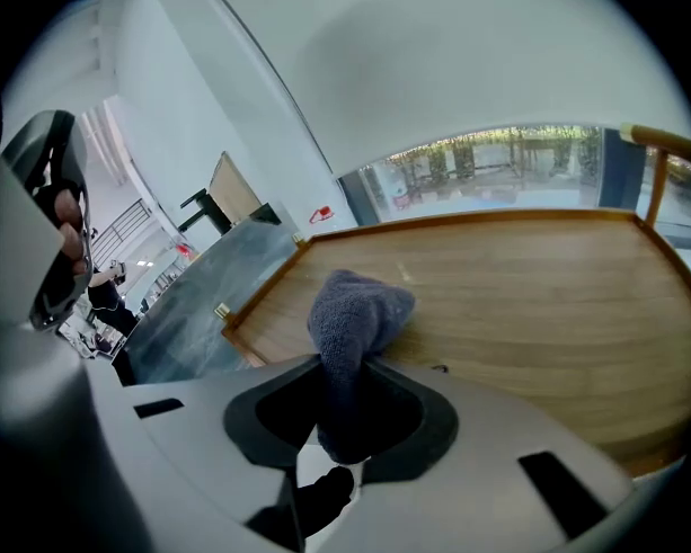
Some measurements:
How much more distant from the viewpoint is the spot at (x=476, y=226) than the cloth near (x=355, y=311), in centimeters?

9.6 cm

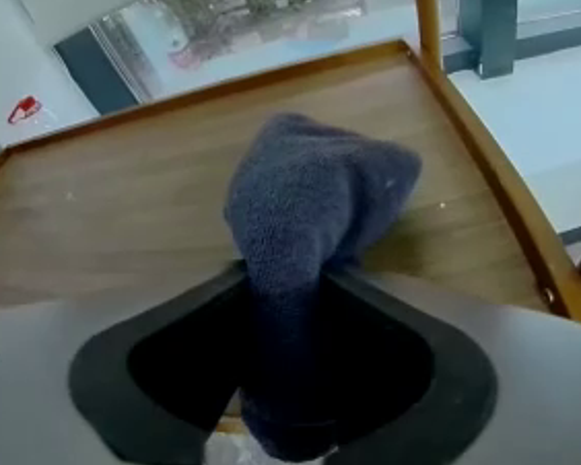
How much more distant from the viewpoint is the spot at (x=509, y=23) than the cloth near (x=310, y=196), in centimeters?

30.1 cm

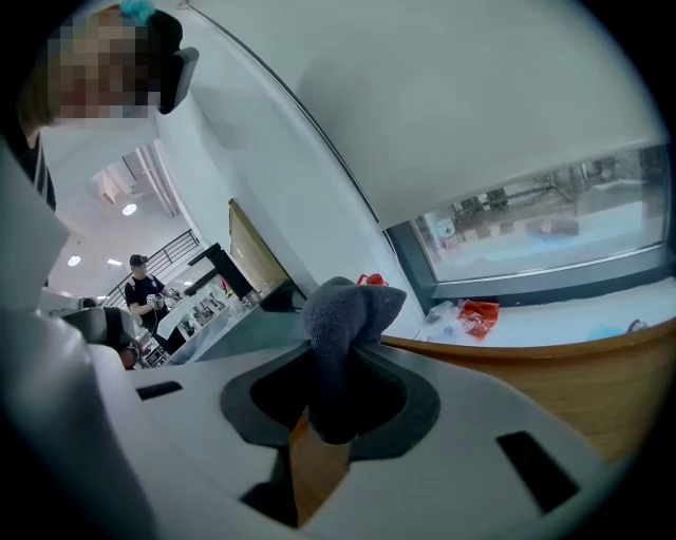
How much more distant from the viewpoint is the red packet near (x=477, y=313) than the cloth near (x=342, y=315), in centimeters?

27.3 cm

